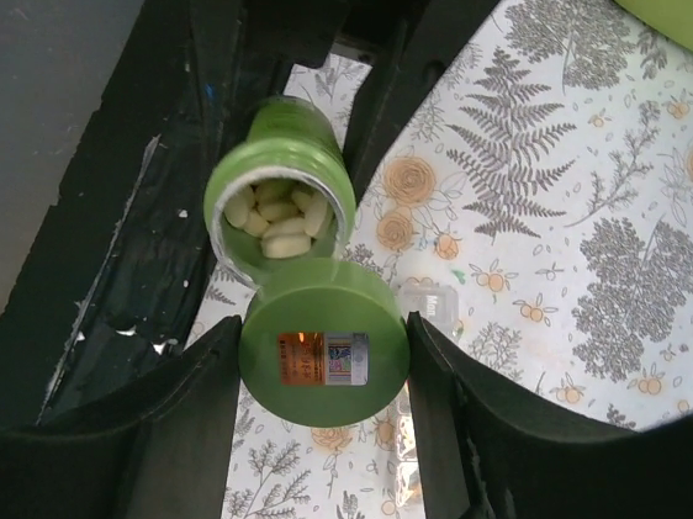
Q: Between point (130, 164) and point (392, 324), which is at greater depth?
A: point (130, 164)
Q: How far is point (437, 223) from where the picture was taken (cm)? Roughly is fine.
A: around 36 cm
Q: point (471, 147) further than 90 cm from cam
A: no
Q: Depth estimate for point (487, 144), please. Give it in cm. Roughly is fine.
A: around 38 cm
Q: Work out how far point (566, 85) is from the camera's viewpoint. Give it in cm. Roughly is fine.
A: around 39 cm
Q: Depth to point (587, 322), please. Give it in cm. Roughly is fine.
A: around 35 cm
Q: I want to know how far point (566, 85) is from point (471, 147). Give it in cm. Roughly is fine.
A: around 10 cm
